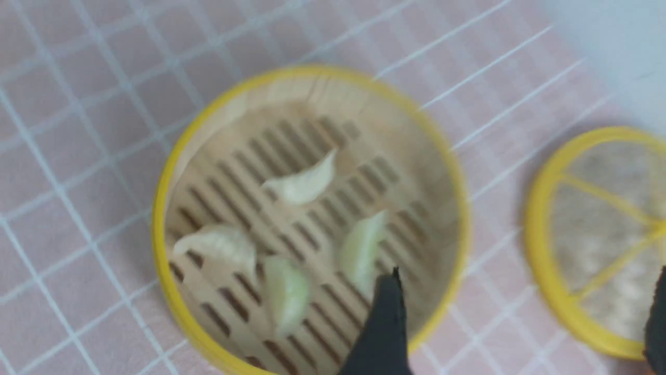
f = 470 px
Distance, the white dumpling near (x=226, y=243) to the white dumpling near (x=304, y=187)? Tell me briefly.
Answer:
Looks like 7.0 cm.
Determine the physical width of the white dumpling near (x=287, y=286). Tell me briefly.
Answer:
Something like 2.9 cm.
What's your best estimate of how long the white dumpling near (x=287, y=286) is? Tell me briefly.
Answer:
Maybe 5.2 cm.
